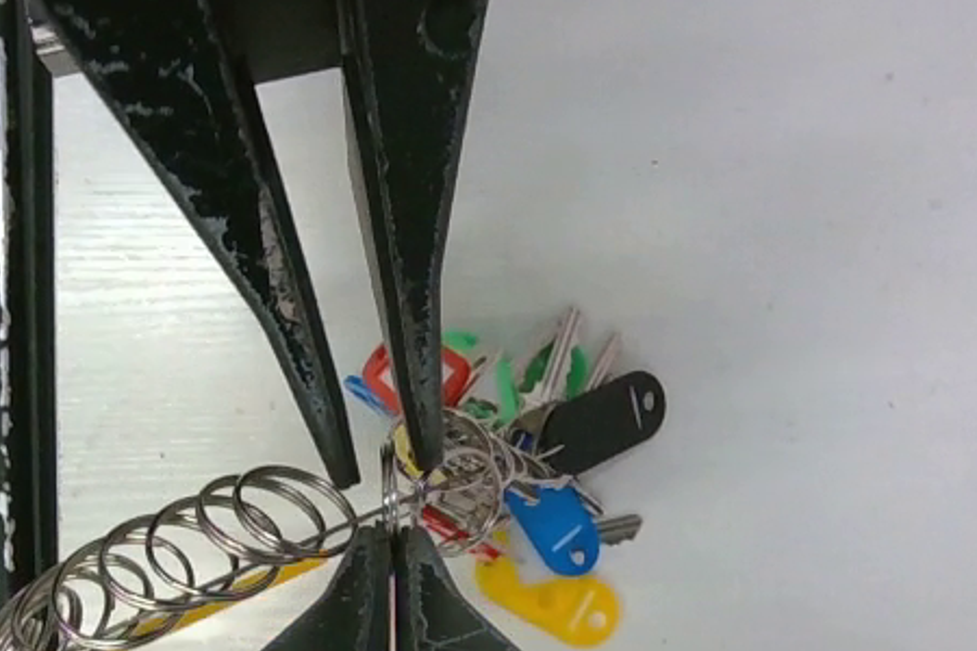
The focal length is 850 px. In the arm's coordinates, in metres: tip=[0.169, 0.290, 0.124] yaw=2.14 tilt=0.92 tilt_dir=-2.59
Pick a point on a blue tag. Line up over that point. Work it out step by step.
Blue tag: pixel (559, 526)
Spot straight below the gripper: (391, 512)
Error right in the picture ~ 0.049 m
Error up in the picture ~ -0.004 m
Picture right, in the arm's axes = (cos(yaw), sin(yaw)) = (cos(2.14), sin(2.14)) = (-0.539, 0.842)
Picture up, in the arm's axes = (-sin(yaw), cos(yaw)) = (-0.842, -0.539)
Move = error right * picture right + error up * picture up = 0.049 * (-0.539, 0.842) + (-0.004) * (-0.842, -0.539) = (-0.023, 0.043) m
Goal = tip + move = (0.169, 0.290) + (-0.023, 0.043) = (0.146, 0.333) m
Distance to move = sqrt((-0.023)**2 + 0.043**2) = 0.049 m
Lined up before the move (within 0.02 m)? 0.049 >= 0.02, so no
